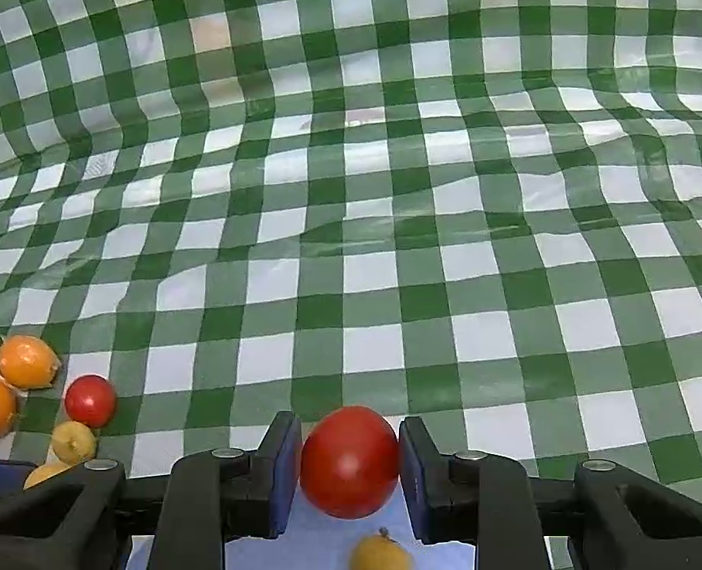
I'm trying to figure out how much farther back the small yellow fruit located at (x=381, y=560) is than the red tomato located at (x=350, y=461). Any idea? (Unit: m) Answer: 0.085
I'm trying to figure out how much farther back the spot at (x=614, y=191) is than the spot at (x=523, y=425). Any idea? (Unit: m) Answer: 0.098
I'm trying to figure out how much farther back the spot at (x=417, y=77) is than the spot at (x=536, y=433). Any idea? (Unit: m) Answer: 0.204
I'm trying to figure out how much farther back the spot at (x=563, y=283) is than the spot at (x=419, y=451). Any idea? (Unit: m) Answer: 0.212
